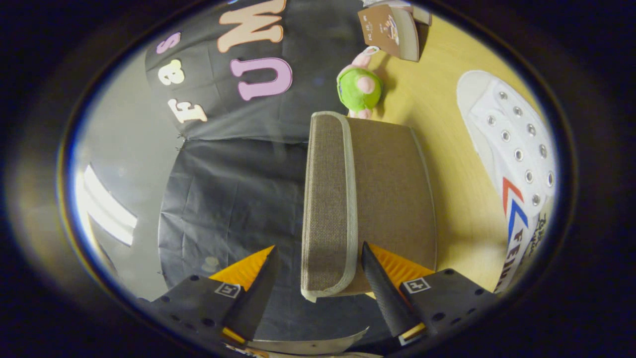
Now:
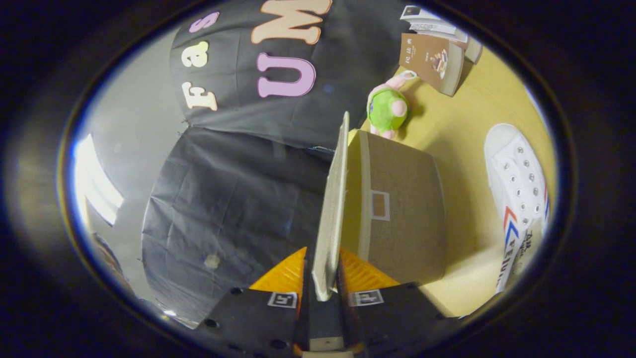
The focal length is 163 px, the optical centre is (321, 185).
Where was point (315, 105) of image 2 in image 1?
[298, 98]
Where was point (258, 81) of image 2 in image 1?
[238, 86]
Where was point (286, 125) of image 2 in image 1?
[276, 123]
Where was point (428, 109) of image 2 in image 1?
[399, 80]
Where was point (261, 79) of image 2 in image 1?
[240, 84]
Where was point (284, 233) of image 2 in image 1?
[289, 229]
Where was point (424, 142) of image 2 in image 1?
[401, 115]
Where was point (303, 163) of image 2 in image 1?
[299, 158]
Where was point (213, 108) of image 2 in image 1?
[204, 119]
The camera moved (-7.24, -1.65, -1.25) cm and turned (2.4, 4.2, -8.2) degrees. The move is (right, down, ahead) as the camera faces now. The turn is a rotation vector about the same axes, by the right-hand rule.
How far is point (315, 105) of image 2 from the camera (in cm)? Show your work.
In image 1: (298, 98)
Lens distortion: too large to triangulate
Estimated depth ≈ 77.9 cm
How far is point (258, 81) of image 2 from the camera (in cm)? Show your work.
In image 1: (238, 86)
Lens distortion: too large to triangulate
Estimated depth ≈ 66.3 cm
